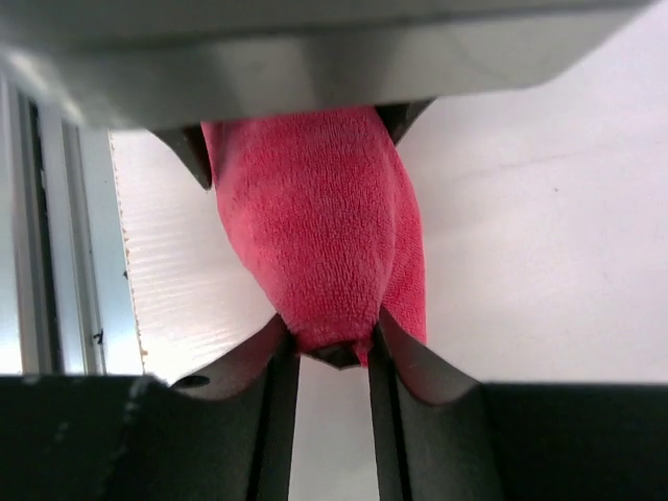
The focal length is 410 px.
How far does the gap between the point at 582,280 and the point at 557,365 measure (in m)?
0.051

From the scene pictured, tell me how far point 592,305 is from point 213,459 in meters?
0.228

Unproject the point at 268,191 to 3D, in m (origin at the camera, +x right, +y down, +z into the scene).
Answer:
(-0.020, -0.018, 0.127)

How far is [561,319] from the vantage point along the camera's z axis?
21.3cm

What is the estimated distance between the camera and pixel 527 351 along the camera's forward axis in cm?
20.4

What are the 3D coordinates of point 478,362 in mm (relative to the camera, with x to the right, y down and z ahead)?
(70, 55, 198)

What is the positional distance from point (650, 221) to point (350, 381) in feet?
0.679

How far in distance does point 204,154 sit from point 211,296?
0.066 metres

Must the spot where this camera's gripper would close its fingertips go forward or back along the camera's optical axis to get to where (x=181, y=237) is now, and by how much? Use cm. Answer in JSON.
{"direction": "forward", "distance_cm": 4.3}

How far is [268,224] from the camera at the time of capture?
0.124 meters

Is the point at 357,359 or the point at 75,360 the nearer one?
the point at 357,359

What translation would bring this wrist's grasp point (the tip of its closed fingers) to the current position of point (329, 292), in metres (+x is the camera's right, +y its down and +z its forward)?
(0.000, -0.005, -0.037)

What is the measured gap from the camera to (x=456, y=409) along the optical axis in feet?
0.145

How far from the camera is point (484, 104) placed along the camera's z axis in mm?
248

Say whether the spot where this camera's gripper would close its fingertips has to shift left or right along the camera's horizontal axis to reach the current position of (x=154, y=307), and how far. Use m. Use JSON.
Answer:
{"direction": "left", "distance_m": 0.078}

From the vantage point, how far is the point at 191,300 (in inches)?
7.28

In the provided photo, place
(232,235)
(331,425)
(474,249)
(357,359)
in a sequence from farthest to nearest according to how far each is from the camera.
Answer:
1. (474,249)
2. (331,425)
3. (232,235)
4. (357,359)

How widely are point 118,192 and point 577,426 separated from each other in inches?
8.12

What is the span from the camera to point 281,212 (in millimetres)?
123

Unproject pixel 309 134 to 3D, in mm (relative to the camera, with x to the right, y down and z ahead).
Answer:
(-8, -37, 132)

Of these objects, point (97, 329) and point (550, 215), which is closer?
point (97, 329)

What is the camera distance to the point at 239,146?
139mm

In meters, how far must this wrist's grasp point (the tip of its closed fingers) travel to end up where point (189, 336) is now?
0.073

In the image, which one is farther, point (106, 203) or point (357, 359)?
point (106, 203)

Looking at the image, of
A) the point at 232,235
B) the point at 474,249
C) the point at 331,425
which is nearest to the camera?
the point at 232,235

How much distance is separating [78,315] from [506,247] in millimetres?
215

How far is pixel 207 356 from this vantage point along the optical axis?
179 mm
